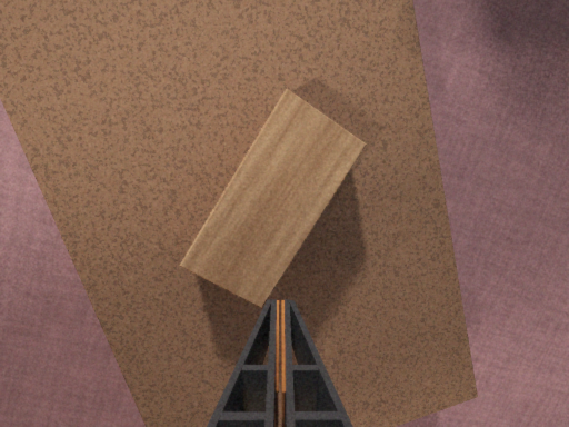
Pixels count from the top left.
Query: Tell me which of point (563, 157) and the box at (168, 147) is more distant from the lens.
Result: Point (563, 157) is more distant.
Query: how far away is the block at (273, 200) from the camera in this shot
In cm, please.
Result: It's about 10.1 cm away.
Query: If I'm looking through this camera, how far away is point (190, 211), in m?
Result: 0.117 m.
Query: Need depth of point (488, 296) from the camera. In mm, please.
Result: I'd estimate 193 mm.
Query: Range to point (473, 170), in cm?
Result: Roughly 17.6 cm.
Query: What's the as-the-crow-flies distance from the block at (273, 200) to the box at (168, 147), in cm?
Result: Close to 4.4 cm.
